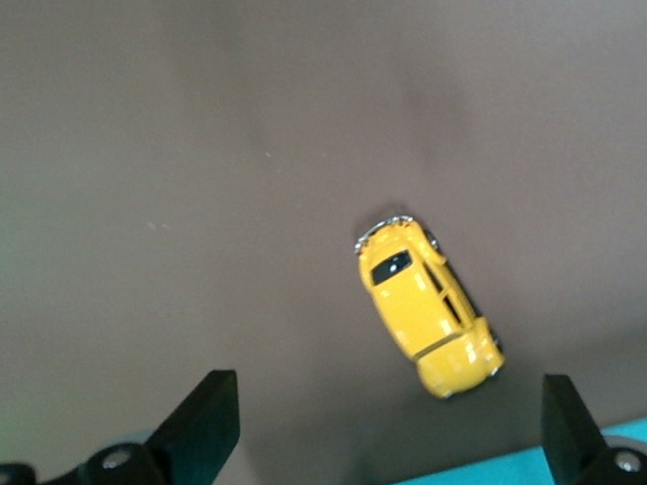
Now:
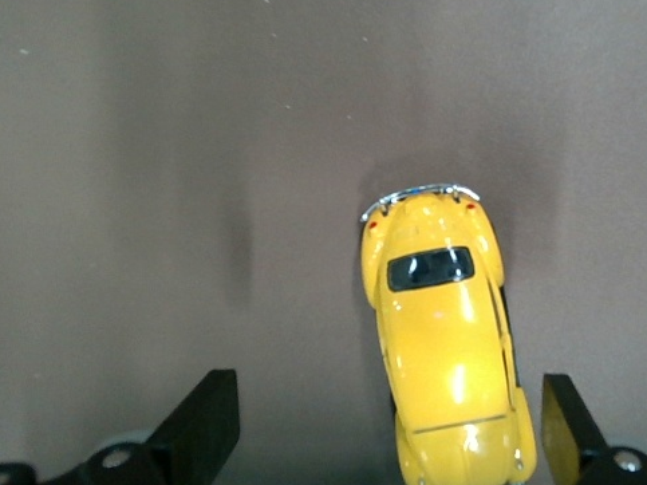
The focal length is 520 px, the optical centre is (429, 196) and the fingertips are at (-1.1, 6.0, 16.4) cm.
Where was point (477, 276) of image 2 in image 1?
[415, 264]
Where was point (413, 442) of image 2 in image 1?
[422, 366]
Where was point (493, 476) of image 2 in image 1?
[478, 373]
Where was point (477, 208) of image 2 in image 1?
[412, 224]
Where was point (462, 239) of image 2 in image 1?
[404, 246]
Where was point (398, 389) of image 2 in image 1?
[398, 338]
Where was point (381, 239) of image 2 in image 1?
[365, 260]
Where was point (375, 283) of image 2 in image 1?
[368, 284]
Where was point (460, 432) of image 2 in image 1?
[442, 351]
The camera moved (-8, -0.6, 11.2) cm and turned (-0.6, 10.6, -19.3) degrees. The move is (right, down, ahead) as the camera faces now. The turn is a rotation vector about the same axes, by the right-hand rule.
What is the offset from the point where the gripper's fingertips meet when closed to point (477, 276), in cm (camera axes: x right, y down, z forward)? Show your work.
In image 1: (415, 264)
Lens distortion: small
Without the rotation = (415, 264) rotated by (0.6, -10.6, 19.3) degrees = (297, 235)
Parallax in x = 297 - 477 = -180 px
Pixels from centre = 297 - 429 = -132 px
Depth = (focal length · move right - pixels from centre · move ahead) / parallax = (520 · (-8) - (-132) · 11.2) / (-180) = (-4160 - (-1478.4)) / (-180) = -2681.6 / (-180) = 14.9 cm
Right of the camera = (x - centre x) · depth / focal length = (477 - 429) · 14.9 / 520 = 1.4 cm
Down from the camera = (y - centre y) · depth / focal length = (276 - 196) · 14.9 / 520 = 2.3 cm
From the fingertips = (right, down, depth) - fingertips = (1.4, 2.3, 14.9) - (-1.1, 6.0, 16.4) = (2.5, -3.7, -1.5) cm
Is that point where the fingertips would close? no
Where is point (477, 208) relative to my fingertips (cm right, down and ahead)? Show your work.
In image 1: (412, 224)
Lens distortion: small
Without the rotation = (412, 224) rotated by (0.6, -10.6, 19.3) degrees = (308, 196)
Parallax in x = 308 - 477 = -169 px
Pixels from centre = 308 - 429 = -121 px
Depth = (focal length · move right - pixels from centre · move ahead) / parallax = (520 · (-8) - (-121) · 11.2) / (-169) = (-4160 - (-1355.2)) / (-169) = -2804.8 / (-169) = 16.6 cm
Right of the camera = (x - centre x) · depth / focal length = (477 - 429) · 16.6 / 520 = 1.5 cm
Down from the camera = (y - centre y) · depth / focal length = (208 - 196) · 16.6 / 520 = 0.4 cm
From the fingertips = (right, down, depth) - fingertips = (1.5, 0.4, 16.6) - (-1.1, 6.0, 16.4) = (2.6, -5.6, 0.2) cm
Is that point where the fingertips would close? no
